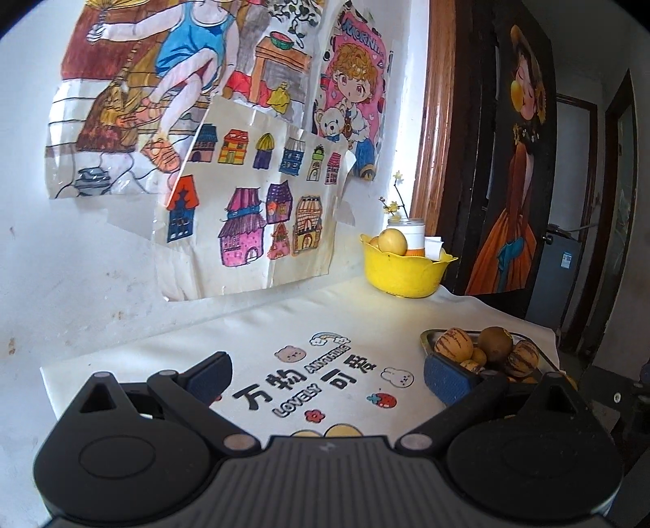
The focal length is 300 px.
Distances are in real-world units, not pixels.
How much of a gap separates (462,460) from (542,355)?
448 millimetres

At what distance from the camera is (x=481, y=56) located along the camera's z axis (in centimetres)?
69.4

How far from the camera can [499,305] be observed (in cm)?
117.4

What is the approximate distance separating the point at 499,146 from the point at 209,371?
3.641 feet

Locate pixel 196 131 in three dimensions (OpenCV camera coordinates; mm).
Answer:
(-157, -179, 304)

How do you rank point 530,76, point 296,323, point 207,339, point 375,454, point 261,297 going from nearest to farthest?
point 375,454 → point 207,339 → point 296,323 → point 261,297 → point 530,76

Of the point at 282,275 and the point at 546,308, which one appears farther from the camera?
the point at 546,308

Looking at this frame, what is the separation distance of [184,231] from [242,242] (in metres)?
0.094

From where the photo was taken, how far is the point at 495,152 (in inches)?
33.44

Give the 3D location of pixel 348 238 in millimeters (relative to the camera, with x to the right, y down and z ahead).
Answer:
(45, -93, 648)

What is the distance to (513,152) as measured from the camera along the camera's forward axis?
2.981 feet

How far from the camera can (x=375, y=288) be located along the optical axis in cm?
64.6

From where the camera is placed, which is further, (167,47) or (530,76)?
(530,76)

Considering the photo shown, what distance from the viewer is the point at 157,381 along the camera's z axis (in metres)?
0.080

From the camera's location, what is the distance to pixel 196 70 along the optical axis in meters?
0.266

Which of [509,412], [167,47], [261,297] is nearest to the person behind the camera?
[509,412]

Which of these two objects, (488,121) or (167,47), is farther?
(488,121)

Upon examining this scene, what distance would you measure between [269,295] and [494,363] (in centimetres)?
36.1

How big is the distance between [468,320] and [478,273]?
0.535m

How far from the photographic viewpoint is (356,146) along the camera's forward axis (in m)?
0.577

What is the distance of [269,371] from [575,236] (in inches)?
99.40

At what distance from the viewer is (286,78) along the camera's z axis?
37.7 centimetres

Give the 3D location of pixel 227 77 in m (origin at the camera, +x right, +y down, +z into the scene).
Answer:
(-0.128, -0.261, 0.306)
